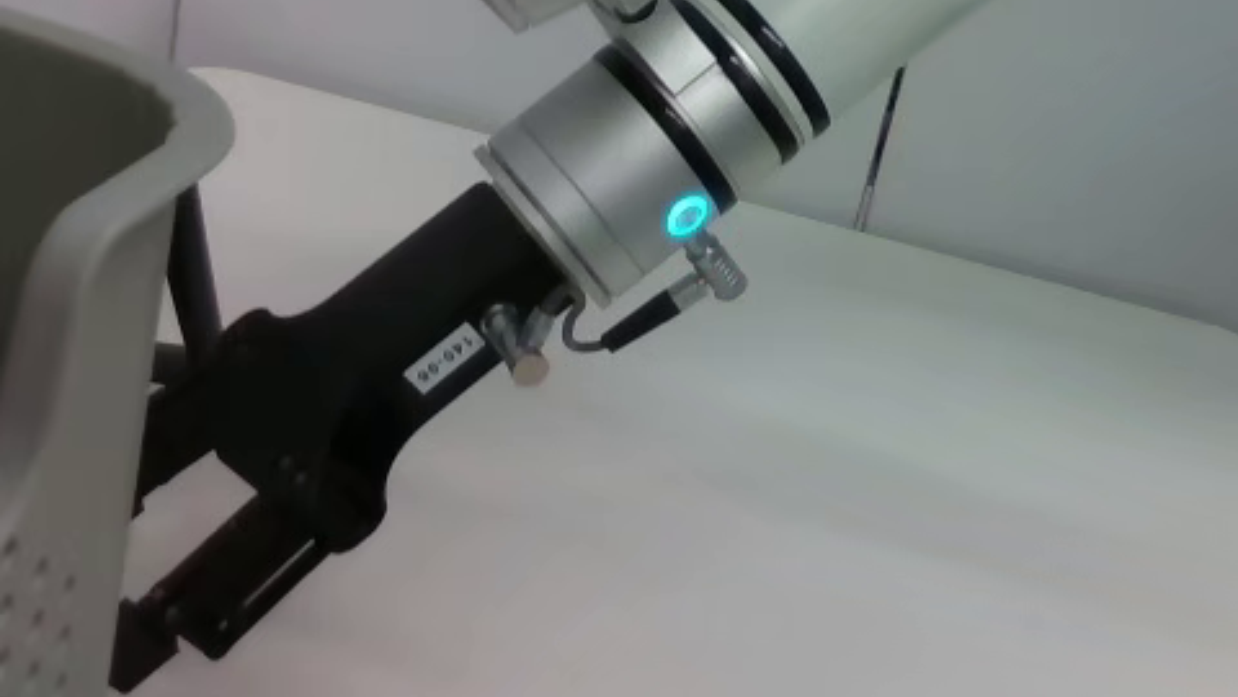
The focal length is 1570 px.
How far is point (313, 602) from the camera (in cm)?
44.7
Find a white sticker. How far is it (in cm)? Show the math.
Position in the image: (460, 342)
Edge pixels: (414, 384), (475, 332)
Size in the image = √((475 − 414)² + (384 − 332)²) = 80 px
Actual size ≈ 1.9 cm
Distance = focal length × actual size / size in the image = 1570 × 1.9 / 80 = 37.3 cm
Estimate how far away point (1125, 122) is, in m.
0.801
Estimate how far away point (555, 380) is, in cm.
59.6
